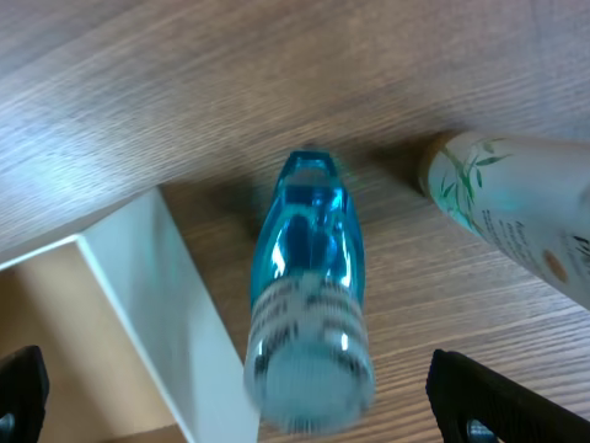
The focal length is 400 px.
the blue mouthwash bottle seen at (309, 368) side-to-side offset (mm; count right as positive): 15
